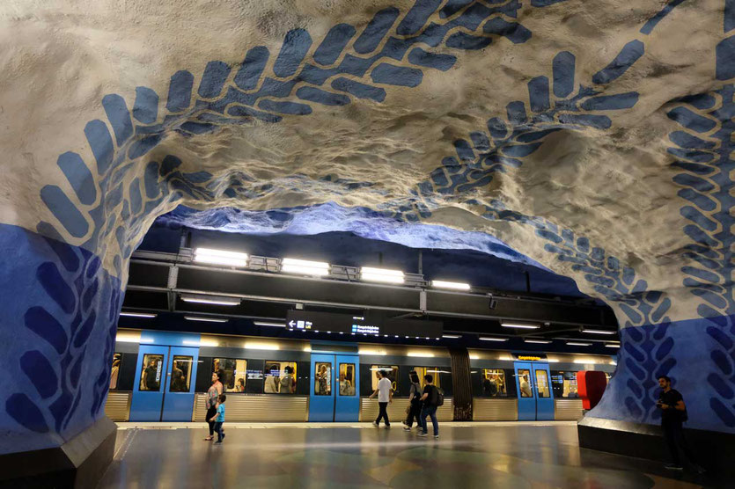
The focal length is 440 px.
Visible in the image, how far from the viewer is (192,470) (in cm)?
505

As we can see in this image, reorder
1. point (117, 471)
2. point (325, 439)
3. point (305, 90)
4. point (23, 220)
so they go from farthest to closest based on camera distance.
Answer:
point (325, 439), point (117, 471), point (305, 90), point (23, 220)

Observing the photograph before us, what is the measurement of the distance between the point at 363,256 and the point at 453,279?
9.34ft

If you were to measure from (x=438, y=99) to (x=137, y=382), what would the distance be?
1023 centimetres

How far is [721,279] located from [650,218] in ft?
4.44

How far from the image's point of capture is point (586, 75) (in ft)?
11.9

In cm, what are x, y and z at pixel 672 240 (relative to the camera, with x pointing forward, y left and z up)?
(581, -400, 5)

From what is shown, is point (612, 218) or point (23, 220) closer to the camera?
point (23, 220)

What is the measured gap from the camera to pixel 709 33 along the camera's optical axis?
3.18m

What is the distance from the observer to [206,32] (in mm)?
3045

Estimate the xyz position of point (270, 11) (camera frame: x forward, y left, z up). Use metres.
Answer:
(2.94, 0.64, 1.54)

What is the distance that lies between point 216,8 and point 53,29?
1.10 metres

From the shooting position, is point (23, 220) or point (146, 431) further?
point (146, 431)

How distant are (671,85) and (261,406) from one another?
36.4 ft

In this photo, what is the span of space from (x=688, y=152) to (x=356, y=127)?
3310mm

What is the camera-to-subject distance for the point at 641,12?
306cm

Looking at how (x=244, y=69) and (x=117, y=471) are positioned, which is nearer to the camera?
(x=244, y=69)

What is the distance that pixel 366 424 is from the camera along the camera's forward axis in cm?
1178

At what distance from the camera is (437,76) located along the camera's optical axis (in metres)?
3.76

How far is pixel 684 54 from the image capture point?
335cm

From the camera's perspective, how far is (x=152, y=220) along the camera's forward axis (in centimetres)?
566

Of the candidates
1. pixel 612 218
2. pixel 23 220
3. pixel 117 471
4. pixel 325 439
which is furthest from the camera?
pixel 325 439

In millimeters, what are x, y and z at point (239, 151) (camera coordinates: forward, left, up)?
(4785, 1376, 1001)
